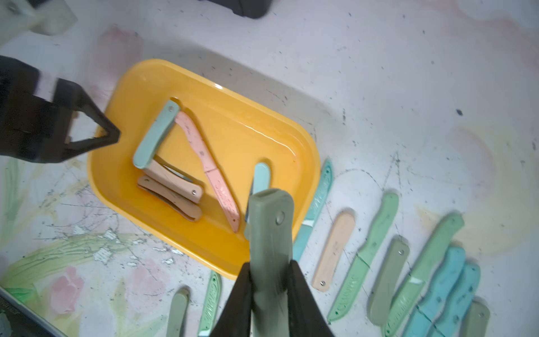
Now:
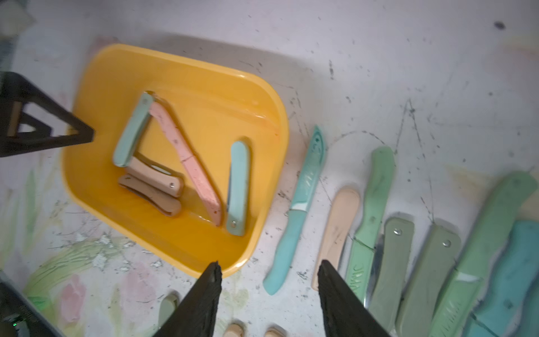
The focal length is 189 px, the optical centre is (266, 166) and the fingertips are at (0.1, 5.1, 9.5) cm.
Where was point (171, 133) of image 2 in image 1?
[197, 145]
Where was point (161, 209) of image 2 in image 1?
[184, 214]
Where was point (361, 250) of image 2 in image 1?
[360, 264]
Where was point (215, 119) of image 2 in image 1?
[240, 138]
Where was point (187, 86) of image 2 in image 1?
[216, 103]
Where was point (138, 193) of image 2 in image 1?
[160, 196]
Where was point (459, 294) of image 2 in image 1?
[410, 291]
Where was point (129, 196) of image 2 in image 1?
[150, 198]
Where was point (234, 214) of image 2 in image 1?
[253, 224]
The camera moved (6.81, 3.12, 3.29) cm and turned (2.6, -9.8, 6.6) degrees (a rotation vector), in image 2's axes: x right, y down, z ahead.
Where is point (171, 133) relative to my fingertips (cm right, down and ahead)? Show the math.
Match in image 1: (197, 145)
Lens distortion: small
With the camera's turn undone = (197, 145) rotated by (-2.6, 9.8, -6.6) degrees = (231, 160)
Disparity in x = 231 - 171 = 60 px
Pixels from centre = 231 - 266 = -35 px
Depth = (focal length * move right - pixels from centre * move ahead) / disparity = (189 * 6.81 - (-35) * 3.29) / 60 = (1287.09 - (-115.15)) / 60 = 1402.24 / 60 = 23.4 cm
Right of the camera ~ -11.9 cm
Down from the camera ~ -3.7 cm
From the fingertips = (right, down, depth) - fingertips = (-11.9, -3.7, 23.4) - (0.1, 5.1, 9.5) = (-12.0, -8.8, 13.9) cm
Between the fingers? no
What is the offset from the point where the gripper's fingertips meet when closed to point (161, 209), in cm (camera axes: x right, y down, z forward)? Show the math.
Match in image 1: (184, 214)
Lens distortion: small
With the camera's turn undone = (184, 214) rotated by (-2.6, 9.8, -6.6) degrees = (225, 227)
Disparity in x = 225 - 161 = 64 px
Pixels from centre = 225 - 266 = -41 px
Depth = (focal length * move right - pixels from centre * move ahead) / disparity = (189 * 6.81 - (-41) * 3.29) / 64 = (1287.09 - (-134.89)) / 64 = 1421.98 / 64 = 22.2 cm
Right of the camera ~ -12.4 cm
Down from the camera ~ 4.8 cm
From the fingertips = (right, down, depth) - fingertips = (-12.4, 4.8, 22.2) - (0.1, 5.1, 9.5) = (-12.5, -0.3, 12.7) cm
Between the fingers? no
